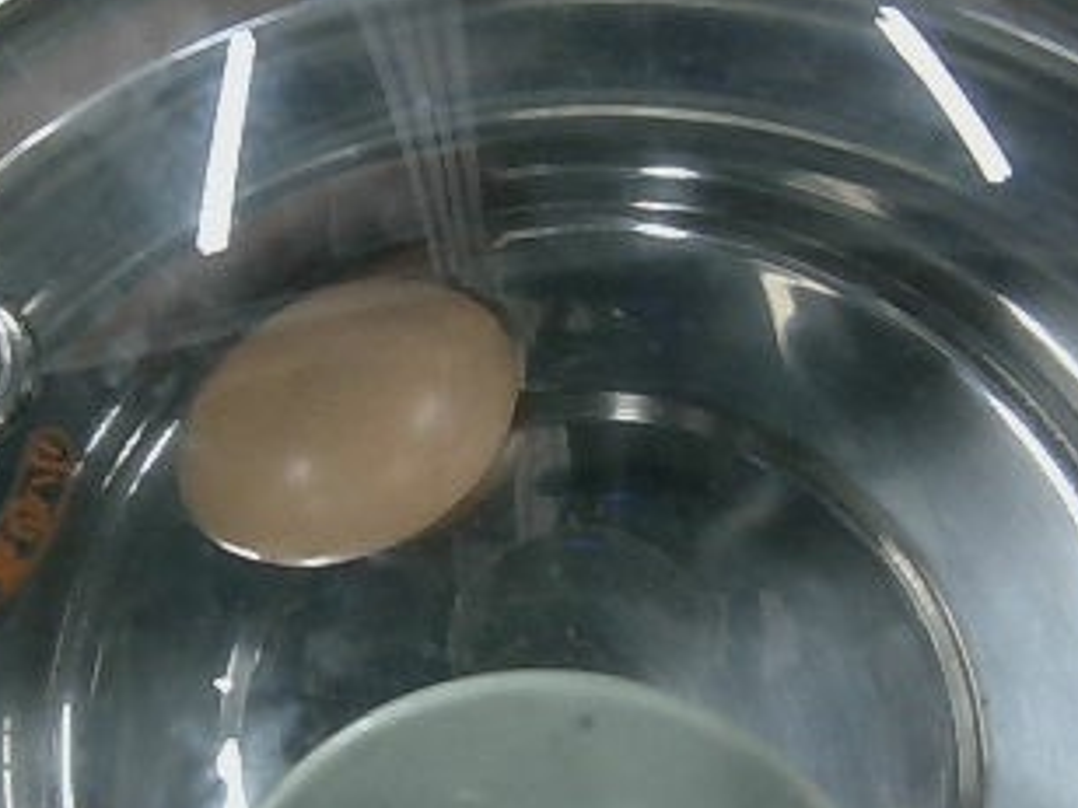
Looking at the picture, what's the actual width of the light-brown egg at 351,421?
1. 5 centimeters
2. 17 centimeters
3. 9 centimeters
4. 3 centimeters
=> 1
